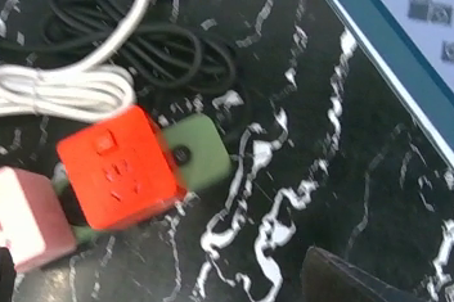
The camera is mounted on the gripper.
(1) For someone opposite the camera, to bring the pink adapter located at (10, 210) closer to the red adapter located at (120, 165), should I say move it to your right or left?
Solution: left
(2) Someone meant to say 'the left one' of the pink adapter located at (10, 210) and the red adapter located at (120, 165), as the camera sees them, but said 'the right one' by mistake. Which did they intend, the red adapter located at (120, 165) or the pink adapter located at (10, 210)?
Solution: the pink adapter
